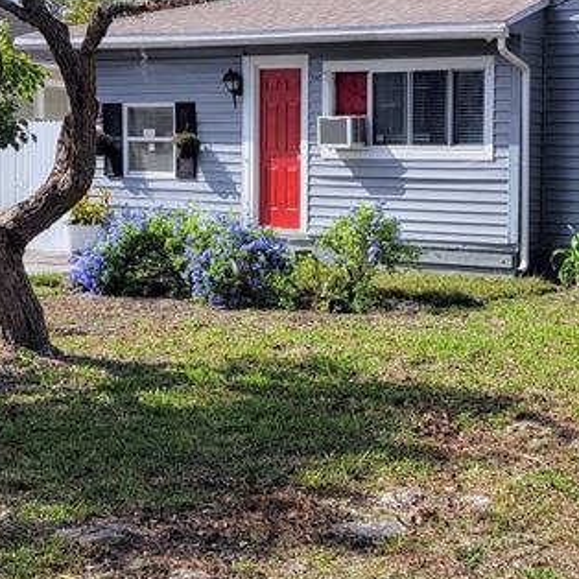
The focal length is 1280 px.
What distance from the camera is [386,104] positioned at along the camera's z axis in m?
14.3

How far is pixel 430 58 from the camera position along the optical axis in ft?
44.9

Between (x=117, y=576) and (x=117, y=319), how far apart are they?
6.13 metres

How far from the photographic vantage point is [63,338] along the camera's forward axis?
9.48 m

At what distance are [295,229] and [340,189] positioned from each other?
819 mm

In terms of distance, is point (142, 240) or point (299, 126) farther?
point (299, 126)

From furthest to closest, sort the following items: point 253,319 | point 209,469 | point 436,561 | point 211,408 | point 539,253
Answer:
1. point 539,253
2. point 253,319
3. point 211,408
4. point 209,469
5. point 436,561

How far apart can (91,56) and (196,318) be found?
290 cm

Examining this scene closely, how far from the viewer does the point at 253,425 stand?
262 inches

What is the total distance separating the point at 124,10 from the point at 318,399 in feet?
9.21

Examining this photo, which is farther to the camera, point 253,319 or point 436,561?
point 253,319

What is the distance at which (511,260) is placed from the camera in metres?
13.3

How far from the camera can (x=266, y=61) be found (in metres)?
15.1

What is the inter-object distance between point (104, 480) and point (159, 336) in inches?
155

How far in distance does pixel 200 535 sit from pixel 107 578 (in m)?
0.52

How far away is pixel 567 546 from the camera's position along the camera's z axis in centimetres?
465

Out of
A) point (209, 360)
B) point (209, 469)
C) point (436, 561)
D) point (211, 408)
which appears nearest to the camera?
point (436, 561)

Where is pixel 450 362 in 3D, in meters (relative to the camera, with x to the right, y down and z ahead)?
(1.07, 0.48, 8.39)

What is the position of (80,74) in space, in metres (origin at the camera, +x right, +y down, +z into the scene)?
(-1.32, -1.37, 8.34)

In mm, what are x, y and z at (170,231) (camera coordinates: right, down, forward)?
(-1098, -544, 12184)

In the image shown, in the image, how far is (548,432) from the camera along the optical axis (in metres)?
6.43

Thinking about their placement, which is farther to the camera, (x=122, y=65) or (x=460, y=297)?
(x=122, y=65)

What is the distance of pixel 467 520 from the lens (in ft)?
16.5
